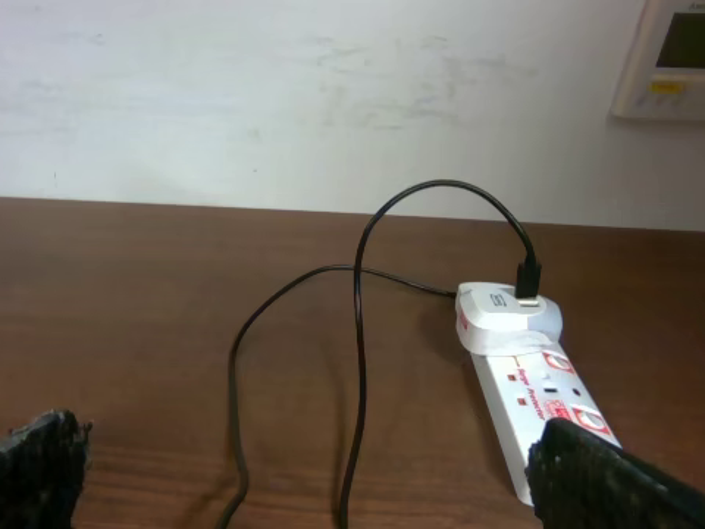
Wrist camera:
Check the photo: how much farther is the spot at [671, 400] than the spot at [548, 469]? By about 0.28 metres.
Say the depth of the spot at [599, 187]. It's about 0.63 metres away.
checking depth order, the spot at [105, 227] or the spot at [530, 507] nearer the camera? It looks like the spot at [530, 507] is nearer.
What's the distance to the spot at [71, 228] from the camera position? The depth is 0.54 metres.
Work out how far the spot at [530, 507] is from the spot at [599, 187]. ~0.47 metres
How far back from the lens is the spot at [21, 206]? Close to 0.58 metres.
